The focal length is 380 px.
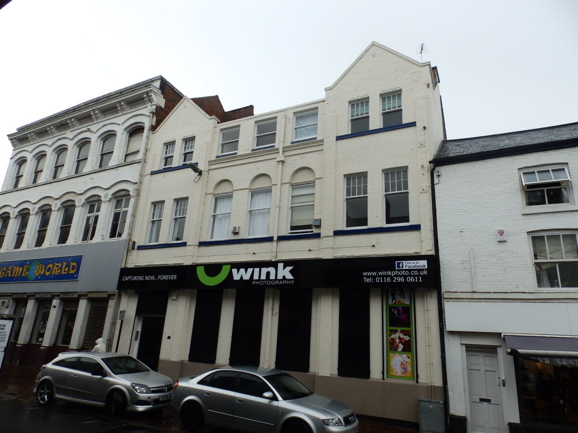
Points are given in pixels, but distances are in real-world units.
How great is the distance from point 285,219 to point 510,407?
8.86 m

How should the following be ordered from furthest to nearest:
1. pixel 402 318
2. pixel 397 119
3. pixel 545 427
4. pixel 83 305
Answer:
pixel 83 305, pixel 397 119, pixel 402 318, pixel 545 427

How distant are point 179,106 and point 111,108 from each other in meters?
5.30

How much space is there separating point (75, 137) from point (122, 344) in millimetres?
13420

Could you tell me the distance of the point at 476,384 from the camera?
10.2 metres

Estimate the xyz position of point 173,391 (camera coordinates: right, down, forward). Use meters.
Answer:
(-3.01, 4.57, 9.83)

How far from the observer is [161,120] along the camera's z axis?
20.2 m

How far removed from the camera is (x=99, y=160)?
21188mm

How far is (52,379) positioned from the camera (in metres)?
11.3

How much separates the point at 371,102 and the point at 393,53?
2088 mm

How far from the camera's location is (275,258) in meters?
13.8

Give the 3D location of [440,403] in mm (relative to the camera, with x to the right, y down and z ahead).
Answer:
(3926, 4850, 9766)

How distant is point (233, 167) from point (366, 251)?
7112mm

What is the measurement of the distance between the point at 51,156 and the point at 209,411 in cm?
2088

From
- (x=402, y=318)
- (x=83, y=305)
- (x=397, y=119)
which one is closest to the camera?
(x=402, y=318)

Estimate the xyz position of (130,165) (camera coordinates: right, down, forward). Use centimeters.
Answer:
(-807, -259, 1922)

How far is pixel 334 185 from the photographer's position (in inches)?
538

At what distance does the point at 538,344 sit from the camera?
920 cm

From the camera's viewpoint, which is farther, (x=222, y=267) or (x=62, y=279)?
(x=62, y=279)

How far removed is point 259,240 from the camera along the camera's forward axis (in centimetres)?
1441

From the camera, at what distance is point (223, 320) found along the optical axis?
46.7 feet

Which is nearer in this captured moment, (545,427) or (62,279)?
(545,427)

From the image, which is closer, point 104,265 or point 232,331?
point 232,331
